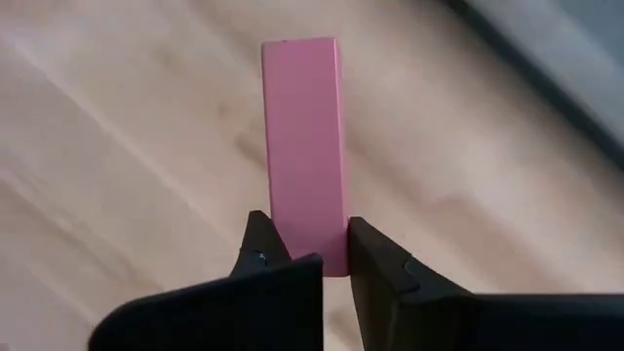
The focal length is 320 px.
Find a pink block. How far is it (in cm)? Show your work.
Pixel: (302, 74)
Opposite edges: (268, 160), (343, 156)
Apparent span = sqrt((343 - 268)**2 + (160 - 156)**2) = 75 px
Physical span ~ 2.3 cm
Distance = focal length * physical span / apparent span = 320 * 2.3 / 75 = 9.8 cm
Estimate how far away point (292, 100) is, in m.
0.09
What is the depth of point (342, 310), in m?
0.18
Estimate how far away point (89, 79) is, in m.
0.17
